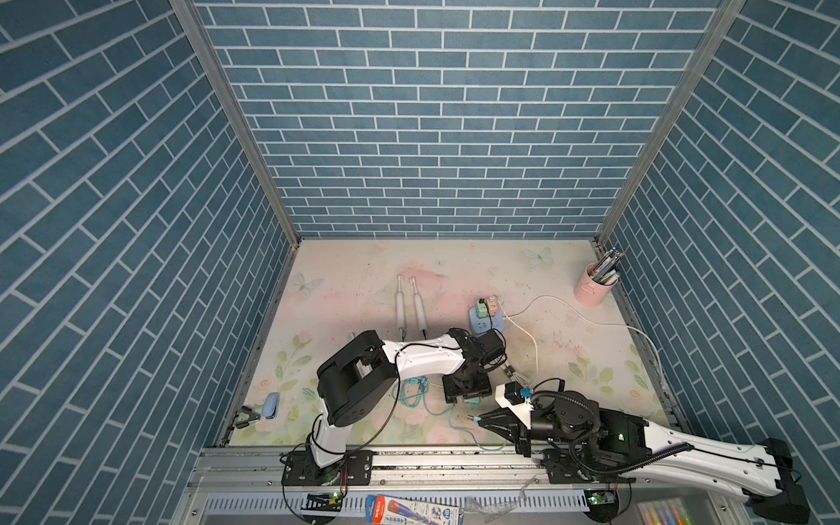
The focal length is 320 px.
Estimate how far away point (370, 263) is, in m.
1.157
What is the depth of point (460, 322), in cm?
99.6
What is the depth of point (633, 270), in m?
1.092
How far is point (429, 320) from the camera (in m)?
1.006
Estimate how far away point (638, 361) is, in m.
0.936
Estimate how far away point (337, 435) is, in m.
0.569
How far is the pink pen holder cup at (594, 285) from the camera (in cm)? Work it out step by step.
Real size ≈ 13.2 cm
Edges: (582, 303), (605, 267)
Apparent size = √((605 − 582)² + (303 − 267)²) = 43 px
Distance from the camera = focal length × real size ÷ apparent size = 320 × 13.2 ÷ 43 = 98.2 cm
